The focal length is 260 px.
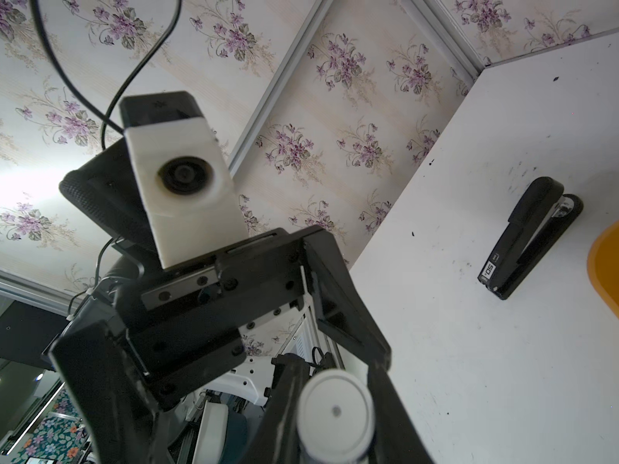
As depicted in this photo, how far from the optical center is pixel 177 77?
0.575 metres

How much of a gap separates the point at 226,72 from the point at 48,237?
1.692ft

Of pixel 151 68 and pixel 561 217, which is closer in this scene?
pixel 561 217

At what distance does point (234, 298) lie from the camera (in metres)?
0.151

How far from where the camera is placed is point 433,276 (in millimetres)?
447

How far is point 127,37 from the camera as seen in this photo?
540 millimetres

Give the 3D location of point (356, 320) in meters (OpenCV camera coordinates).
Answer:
(0.025, 0.043, 0.135)

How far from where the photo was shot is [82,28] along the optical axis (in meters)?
0.526

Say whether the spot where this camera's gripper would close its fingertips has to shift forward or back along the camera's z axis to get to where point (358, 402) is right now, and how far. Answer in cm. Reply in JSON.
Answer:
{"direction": "back", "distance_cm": 1.7}

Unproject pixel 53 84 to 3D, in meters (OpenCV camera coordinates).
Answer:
(-0.490, -0.266, 0.544)

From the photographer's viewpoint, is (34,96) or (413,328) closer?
(413,328)

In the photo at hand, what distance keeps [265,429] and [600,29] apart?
706 mm

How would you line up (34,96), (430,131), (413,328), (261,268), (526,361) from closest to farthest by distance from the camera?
(261,268) → (526,361) → (413,328) → (34,96) → (430,131)

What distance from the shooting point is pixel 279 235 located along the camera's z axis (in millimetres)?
160

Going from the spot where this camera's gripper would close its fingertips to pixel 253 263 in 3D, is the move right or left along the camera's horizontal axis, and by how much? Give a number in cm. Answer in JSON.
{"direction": "left", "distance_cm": 3.9}

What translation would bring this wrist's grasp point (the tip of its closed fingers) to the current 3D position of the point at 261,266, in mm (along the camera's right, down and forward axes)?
(-35, -31, 57)

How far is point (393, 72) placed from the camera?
2.101 ft

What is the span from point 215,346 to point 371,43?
702 mm

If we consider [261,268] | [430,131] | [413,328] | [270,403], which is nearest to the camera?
[270,403]

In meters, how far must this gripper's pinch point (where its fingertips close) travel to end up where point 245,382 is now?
0.416

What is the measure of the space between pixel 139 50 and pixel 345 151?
18.87 inches

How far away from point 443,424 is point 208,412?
2.040 ft

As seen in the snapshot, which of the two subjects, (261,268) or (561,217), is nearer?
(261,268)

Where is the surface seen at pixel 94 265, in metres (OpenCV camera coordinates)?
(-0.498, 0.072, 0.653)

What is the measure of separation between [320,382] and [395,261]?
0.507 meters

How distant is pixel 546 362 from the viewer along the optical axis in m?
0.262

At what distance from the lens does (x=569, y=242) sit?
292 millimetres
